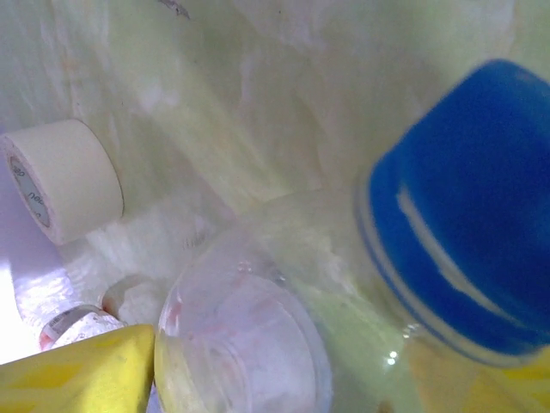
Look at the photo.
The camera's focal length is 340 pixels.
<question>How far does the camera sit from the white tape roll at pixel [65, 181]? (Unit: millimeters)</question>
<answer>164 millimeters.</answer>
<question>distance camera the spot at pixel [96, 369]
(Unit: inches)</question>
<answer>2.6 inches.</answer>
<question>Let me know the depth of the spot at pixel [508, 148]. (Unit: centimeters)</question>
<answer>6.1 centimeters.</answer>
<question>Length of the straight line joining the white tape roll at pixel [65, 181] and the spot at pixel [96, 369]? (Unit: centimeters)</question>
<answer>12.8 centimeters.</answer>
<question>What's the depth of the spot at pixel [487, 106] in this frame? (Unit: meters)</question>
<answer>0.061 meters.</answer>
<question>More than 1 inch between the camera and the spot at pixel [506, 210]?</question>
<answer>Yes.</answer>
